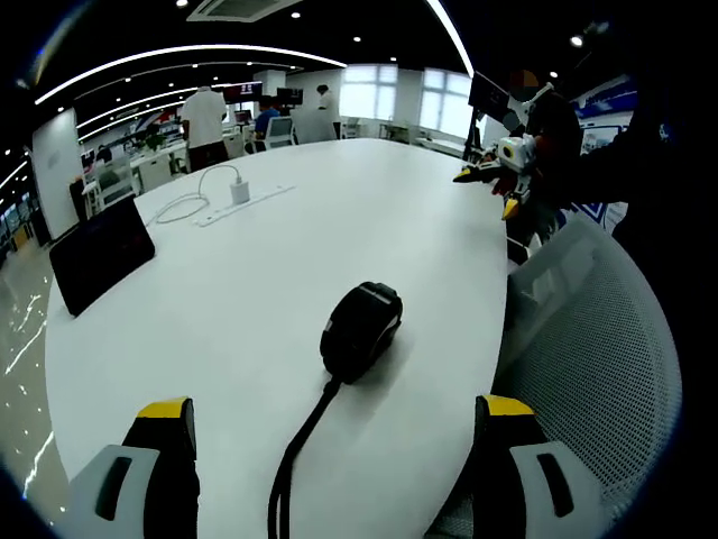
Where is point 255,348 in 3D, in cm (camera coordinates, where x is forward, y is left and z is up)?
(24.3, 10.1, -7.1)

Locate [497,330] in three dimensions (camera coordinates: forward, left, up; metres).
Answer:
(0.281, -0.210, -0.065)

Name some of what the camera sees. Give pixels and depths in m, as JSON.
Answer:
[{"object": "tape measure", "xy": [361, 326], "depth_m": 0.183}]

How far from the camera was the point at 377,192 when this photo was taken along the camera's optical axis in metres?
0.608

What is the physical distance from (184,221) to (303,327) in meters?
0.425

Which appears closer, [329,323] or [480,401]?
[480,401]

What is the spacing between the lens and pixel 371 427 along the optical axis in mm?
190

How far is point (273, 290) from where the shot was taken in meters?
0.312

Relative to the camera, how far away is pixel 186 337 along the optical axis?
23.9 centimetres

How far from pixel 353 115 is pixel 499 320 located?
5958mm

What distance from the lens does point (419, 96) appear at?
3711 millimetres

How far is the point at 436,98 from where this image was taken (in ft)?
11.723

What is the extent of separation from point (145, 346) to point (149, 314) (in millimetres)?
56

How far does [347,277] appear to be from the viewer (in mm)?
340

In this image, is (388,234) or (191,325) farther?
(388,234)

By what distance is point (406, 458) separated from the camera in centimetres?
16.7

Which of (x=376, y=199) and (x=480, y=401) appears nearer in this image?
(x=480, y=401)

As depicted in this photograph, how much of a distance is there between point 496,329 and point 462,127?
5147 millimetres
